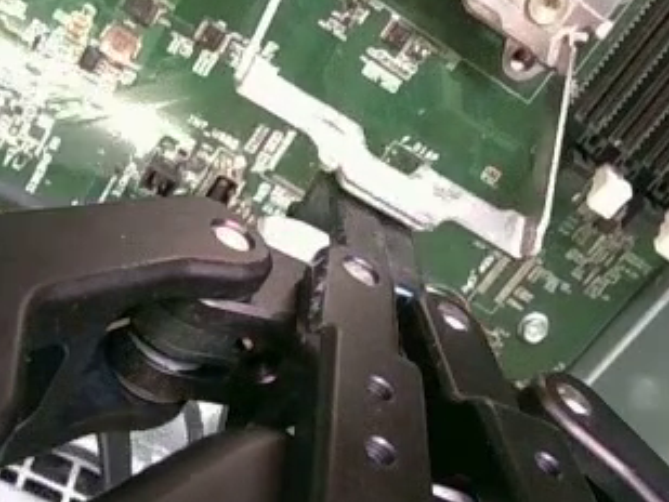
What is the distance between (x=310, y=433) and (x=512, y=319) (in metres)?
0.149

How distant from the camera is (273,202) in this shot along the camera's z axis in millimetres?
206

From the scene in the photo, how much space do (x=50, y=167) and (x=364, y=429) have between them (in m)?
0.139

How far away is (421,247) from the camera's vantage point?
0.695ft

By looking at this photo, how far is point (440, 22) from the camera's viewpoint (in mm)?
190

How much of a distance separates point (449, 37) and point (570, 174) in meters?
0.041

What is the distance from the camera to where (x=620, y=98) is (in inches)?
7.82

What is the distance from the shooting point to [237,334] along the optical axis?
0.115m

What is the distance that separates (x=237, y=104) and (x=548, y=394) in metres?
0.106

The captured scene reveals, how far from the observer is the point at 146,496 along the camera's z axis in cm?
7.3

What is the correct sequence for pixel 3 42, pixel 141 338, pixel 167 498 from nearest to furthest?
1. pixel 167 498
2. pixel 141 338
3. pixel 3 42

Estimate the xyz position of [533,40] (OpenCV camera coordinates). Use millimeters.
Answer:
(43, -46, 190)

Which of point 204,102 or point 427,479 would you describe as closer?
point 427,479

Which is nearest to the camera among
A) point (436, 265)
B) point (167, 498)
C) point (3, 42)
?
point (167, 498)

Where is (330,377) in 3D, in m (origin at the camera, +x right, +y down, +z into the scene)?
(-0.001, 0.013, 0.091)

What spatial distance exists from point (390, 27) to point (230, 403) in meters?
0.106

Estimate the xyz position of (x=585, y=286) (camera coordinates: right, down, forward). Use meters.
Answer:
(0.064, 0.009, 0.221)

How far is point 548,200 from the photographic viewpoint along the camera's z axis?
20.3 centimetres

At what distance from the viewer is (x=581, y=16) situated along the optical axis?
18.9 cm

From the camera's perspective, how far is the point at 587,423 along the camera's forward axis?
118 millimetres

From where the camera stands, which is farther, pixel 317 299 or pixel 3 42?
pixel 3 42

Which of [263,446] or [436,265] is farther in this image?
[436,265]

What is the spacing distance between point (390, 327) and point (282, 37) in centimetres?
9.8
